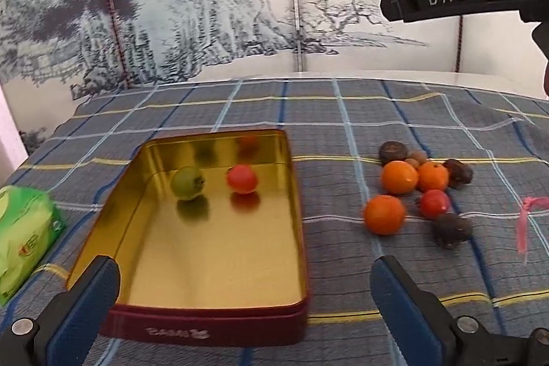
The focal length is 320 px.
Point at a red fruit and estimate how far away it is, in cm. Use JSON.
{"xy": [241, 178], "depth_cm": 33.7}
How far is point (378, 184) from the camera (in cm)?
33.7
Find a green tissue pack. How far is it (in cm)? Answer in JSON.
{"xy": [6, 244], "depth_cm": 24.0}
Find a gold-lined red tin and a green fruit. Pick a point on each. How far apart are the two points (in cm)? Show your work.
Gold-lined red tin: at (212, 319), depth ≈ 18.0 cm
Green fruit: at (187, 183), depth ≈ 33.1 cm
Difference in the image plane ≈ 8.8 cm
Depth difference = 33.1 - 18.0 = 15.1 cm
Total distance = sqrt(difference in the image plane^2 + depth difference^2) = sqrt(8.8^2 + 15.1^2) = 17.5 cm
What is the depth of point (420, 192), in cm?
31.4
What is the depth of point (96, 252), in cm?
24.6
